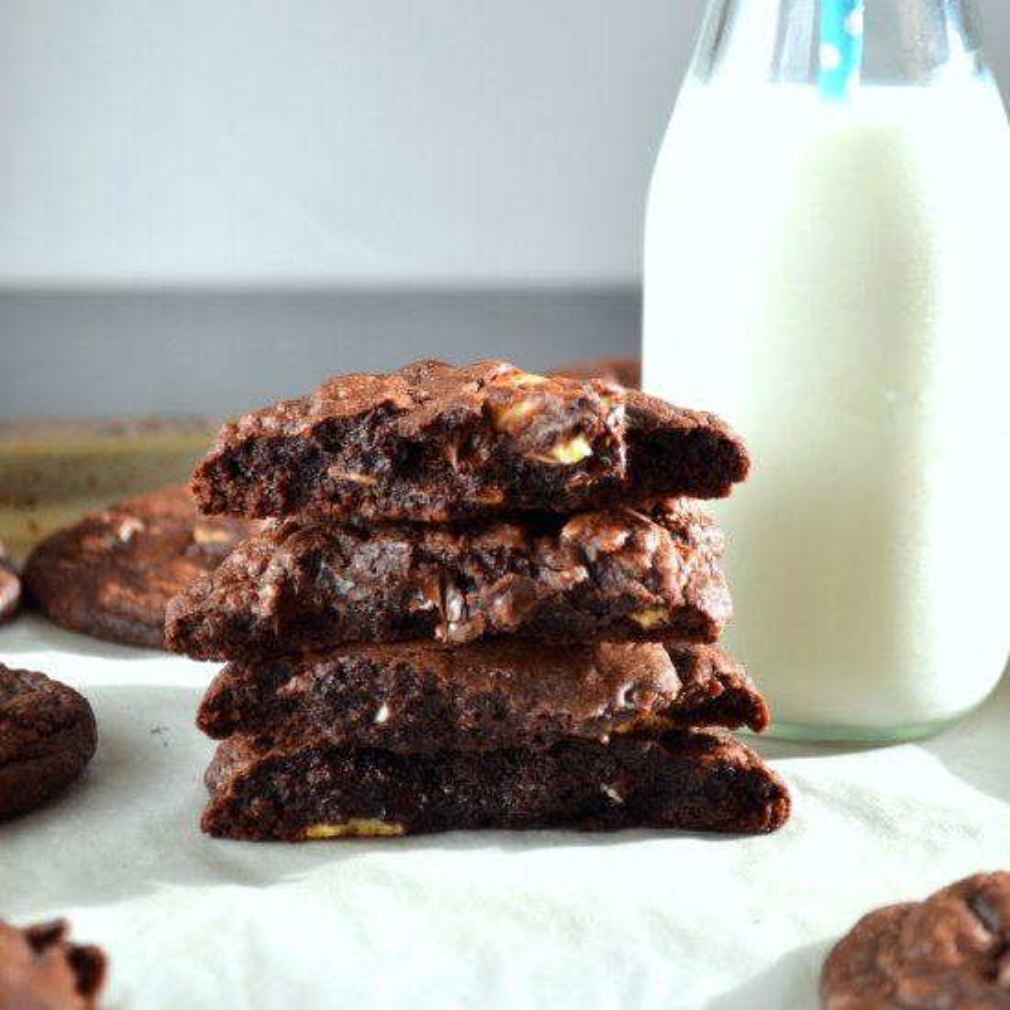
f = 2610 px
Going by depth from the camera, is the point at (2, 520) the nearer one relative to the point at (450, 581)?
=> nope
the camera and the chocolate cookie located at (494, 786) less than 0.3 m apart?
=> nope
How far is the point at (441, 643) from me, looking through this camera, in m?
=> 0.414
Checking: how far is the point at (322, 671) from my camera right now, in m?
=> 0.415
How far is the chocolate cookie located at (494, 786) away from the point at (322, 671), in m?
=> 0.035
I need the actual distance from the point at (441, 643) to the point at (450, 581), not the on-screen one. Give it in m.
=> 0.013
